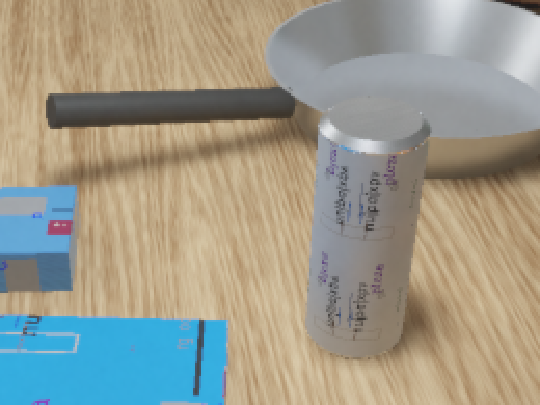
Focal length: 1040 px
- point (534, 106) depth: 80.3 centimeters
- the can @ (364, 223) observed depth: 51.0 centimeters
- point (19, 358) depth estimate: 52.4 centimeters
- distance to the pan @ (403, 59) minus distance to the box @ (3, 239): 27.0 centimeters
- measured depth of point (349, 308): 53.9 centimeters
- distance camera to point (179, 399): 50.3 centimeters
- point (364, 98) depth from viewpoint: 52.5 centimeters
